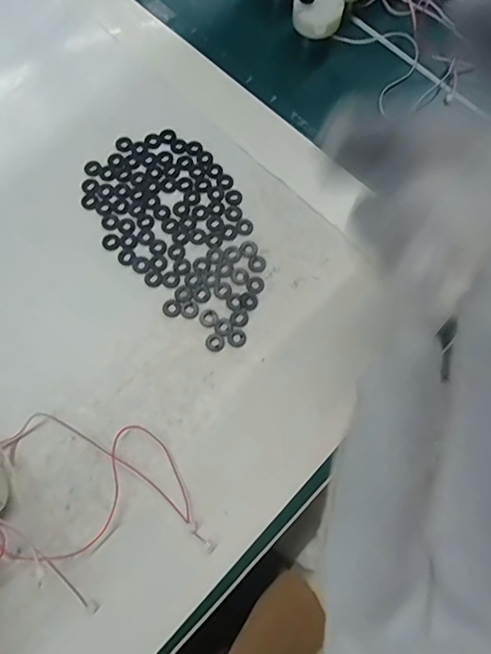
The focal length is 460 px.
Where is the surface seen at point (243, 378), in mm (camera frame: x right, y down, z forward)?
(-1, 29, 256)

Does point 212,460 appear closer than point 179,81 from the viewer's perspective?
Yes

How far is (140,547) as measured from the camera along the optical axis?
9.13 inches

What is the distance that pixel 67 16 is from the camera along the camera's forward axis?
317 mm

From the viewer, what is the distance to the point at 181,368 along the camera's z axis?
256 millimetres

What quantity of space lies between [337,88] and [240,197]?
0.108 m

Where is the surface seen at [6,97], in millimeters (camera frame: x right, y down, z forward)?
(-156, -150, 298)

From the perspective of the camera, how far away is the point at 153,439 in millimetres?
244

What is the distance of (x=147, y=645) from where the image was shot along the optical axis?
223 millimetres

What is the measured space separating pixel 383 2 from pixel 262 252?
208 millimetres

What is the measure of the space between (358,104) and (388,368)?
0.178 metres

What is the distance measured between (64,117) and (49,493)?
231 millimetres

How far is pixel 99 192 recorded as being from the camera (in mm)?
284

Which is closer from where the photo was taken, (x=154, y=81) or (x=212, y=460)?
(x=212, y=460)

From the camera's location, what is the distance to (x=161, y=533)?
0.234 m

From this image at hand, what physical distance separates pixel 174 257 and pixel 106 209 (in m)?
0.053

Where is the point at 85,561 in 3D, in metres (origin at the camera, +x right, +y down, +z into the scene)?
(-0.080, 0.117, 0.228)

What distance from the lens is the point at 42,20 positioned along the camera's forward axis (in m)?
0.315

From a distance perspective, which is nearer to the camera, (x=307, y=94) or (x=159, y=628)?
(x=159, y=628)

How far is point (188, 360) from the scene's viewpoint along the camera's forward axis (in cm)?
25.7

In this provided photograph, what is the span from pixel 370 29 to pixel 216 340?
0.809 ft
